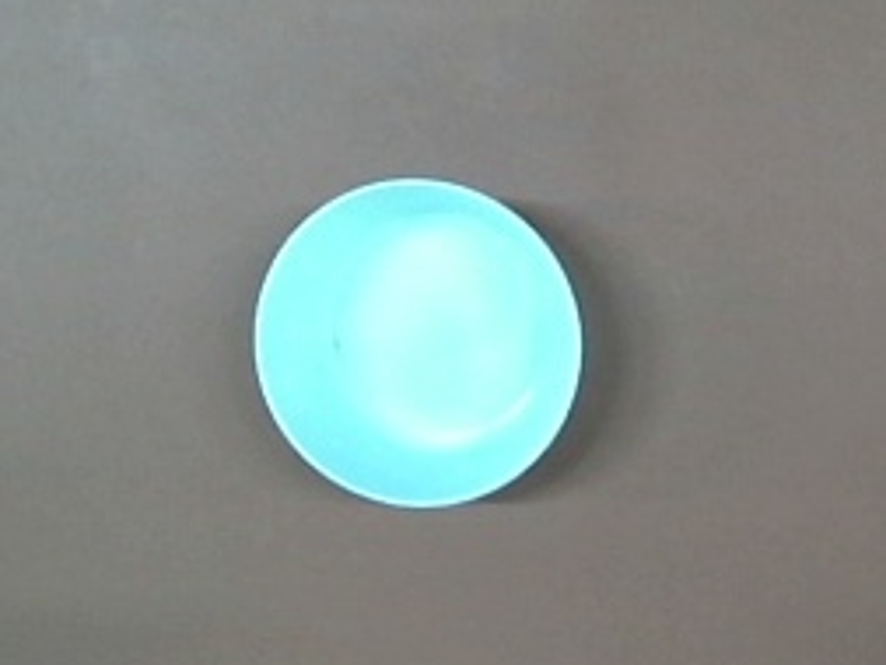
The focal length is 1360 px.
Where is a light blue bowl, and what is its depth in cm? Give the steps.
Position in the image: (418, 309)
Edges: (418, 180), (418, 505)
Span in pixels = 505 - 180 = 325 px
Real span ≈ 12.2 cm
Distance from the camera = focal length · real span / span in pixels = 1360 · 12.2 / 325 = 51.1 cm
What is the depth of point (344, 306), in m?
0.526
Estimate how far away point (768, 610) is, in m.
0.538
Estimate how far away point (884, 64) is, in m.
0.509
